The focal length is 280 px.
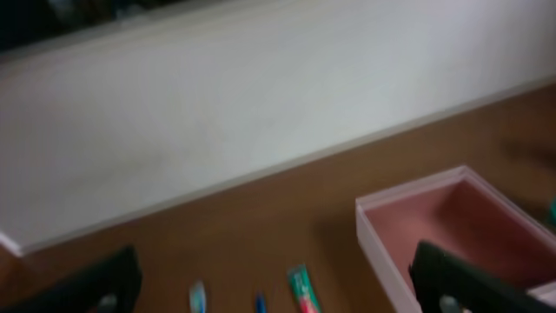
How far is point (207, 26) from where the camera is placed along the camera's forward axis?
1.616ft

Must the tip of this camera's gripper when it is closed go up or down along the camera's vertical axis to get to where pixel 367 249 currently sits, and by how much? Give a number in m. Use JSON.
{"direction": "down", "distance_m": 0.117}

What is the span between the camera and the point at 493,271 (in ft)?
1.346

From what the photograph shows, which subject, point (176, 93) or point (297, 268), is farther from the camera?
point (176, 93)

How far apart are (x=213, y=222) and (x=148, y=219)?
0.168m

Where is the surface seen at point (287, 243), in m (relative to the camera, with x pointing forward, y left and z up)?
(0.523, -0.015, -0.160)

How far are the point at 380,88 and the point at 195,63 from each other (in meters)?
0.411

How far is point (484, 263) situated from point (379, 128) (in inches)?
14.99

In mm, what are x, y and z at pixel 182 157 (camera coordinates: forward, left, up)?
(623, 212, -1)

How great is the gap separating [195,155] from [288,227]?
0.259m

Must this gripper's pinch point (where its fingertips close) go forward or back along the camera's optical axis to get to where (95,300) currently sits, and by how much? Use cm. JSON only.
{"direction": "back", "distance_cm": 2.3}

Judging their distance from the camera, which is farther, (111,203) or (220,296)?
(111,203)

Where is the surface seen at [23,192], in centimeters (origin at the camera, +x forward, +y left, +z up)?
(57.6, 52.6, -7.3)

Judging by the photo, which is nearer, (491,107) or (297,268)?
(297,268)

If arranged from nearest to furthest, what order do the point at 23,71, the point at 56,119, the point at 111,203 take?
the point at 23,71
the point at 56,119
the point at 111,203

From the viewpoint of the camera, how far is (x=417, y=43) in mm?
607

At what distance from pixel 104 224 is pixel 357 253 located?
576mm

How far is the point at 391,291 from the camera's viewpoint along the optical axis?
39.8 cm

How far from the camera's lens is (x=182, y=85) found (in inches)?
21.15

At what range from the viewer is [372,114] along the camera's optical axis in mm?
686

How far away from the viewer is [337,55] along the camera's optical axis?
0.580 metres

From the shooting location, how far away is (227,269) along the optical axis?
0.505 m

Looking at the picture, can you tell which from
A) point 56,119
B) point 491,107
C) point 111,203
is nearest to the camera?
point 56,119

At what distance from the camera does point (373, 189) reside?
0.582 m

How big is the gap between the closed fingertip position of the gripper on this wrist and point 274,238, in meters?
0.459

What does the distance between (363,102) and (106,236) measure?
2.186ft

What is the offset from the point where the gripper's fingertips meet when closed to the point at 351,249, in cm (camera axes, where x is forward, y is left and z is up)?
(39.2, -12.6, -12.5)
